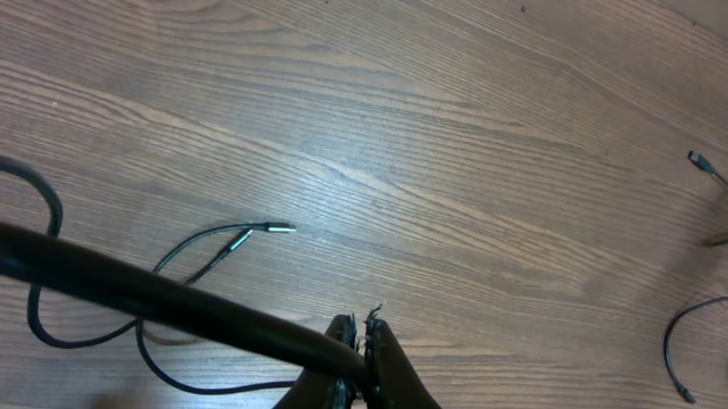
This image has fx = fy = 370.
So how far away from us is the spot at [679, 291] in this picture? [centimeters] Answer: Around 54.7 cm
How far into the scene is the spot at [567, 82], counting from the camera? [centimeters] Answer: Around 48.8 cm
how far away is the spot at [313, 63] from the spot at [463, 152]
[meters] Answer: Around 0.201 m
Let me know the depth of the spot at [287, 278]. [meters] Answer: Around 0.384 m
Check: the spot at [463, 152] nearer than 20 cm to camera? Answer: No
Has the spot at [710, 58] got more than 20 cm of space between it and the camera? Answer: Yes
